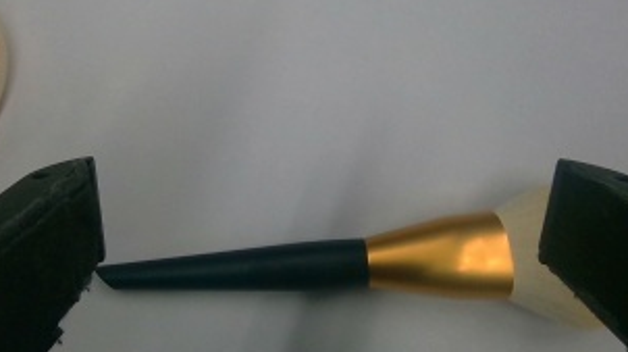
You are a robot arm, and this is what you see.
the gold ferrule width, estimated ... 2.5 cm.
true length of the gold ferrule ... 4.6 cm.
